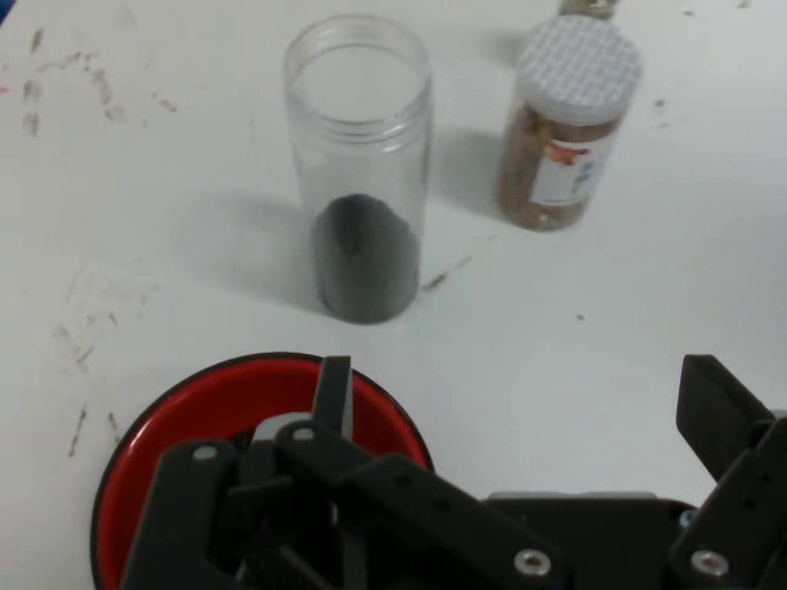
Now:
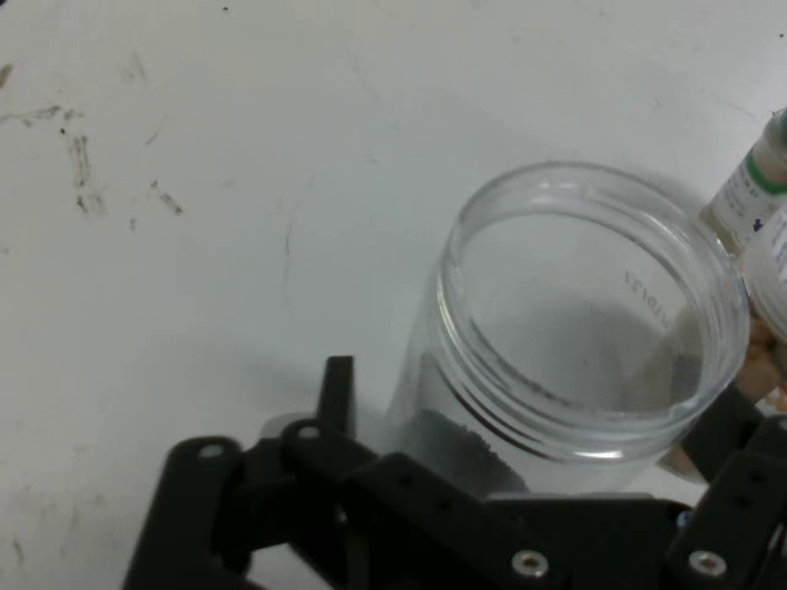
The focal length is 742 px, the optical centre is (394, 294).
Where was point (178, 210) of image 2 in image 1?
[174, 110]
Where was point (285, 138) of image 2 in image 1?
[241, 48]
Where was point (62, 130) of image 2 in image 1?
[86, 68]
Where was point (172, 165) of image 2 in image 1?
[165, 79]
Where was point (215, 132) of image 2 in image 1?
[191, 51]
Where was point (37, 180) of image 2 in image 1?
[76, 104]
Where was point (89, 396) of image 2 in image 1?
[138, 232]
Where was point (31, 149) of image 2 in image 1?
[67, 84]
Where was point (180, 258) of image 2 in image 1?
[180, 141]
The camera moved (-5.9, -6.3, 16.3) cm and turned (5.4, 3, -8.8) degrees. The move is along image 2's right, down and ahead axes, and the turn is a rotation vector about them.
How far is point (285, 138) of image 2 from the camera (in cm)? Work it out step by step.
Match in image 1: (241, 48)
Lens distortion: small
Corrected for the turn = (241, 48) rotated by (-5.4, -3, 8.8) degrees = (239, 98)
Parallax in x = 239 - 285 = -46 px
Pixels from centre = 239 - 394 = -155 px
Depth = (focal length * move right - pixels from centre * move ahead) / parallax = (742 * (-5.9) - (-155) * 16.3) / (-46) = (-4377.8 - (-2526.5)) / (-46) = -1851.3 / (-46) = 40.2 cm
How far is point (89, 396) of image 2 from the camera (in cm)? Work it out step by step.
Match in image 1: (138, 232)
Lens distortion: small
Corrected for the turn = (138, 232) rotated by (-5.4, -3, 8.8) degrees = (103, 259)
Parallax in y = 259 - 396 = -137 px
Pixels from centre = 259 - 294 = -35 px
Depth = (focal length * move down - pixels from centre * move ahead) / parallax = (742 * (-6.3) - (-35) * 16.3) / (-137) = (-4674.6 - (-570.5)) / (-137) = -4104.1 / (-137) = 30.0 cm
